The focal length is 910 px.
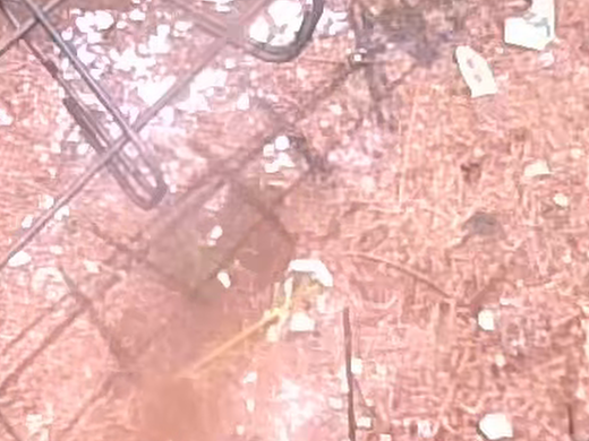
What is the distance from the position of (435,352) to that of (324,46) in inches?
18.75

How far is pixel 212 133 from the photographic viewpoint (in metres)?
1.37

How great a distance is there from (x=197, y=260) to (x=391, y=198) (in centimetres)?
30.4

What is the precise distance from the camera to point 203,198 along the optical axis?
1356mm

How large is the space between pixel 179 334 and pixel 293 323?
165 mm

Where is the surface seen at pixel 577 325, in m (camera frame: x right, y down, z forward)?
(0.379, 0.141, 1.461)

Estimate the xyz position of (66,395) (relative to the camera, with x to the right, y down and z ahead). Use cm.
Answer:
(-32.1, 25.0, 128.1)

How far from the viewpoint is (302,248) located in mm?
1394

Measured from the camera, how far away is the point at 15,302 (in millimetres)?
1273

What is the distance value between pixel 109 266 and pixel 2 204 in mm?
186

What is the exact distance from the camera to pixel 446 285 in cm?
143.9

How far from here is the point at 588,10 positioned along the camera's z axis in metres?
1.60

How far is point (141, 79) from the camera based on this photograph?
1.38 m

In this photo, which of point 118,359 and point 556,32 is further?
point 556,32

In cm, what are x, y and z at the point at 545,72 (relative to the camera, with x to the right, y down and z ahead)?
(36.9, -23.3, 153.4)

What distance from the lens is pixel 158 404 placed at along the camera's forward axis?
1316 millimetres

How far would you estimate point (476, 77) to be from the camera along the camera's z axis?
4.907ft

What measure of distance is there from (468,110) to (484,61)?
0.281 ft

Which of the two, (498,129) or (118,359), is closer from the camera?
(118,359)

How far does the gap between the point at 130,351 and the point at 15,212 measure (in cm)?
26.3
